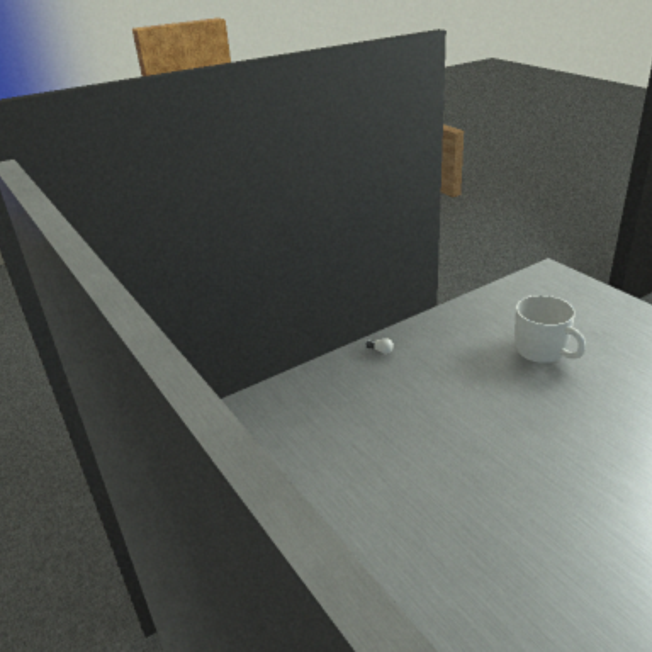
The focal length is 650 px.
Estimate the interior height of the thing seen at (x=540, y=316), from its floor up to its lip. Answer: around 6.3 cm
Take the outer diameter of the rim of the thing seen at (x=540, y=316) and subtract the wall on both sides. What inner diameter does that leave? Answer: around 7.7 cm
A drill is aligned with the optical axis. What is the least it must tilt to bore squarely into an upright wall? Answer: around 33°
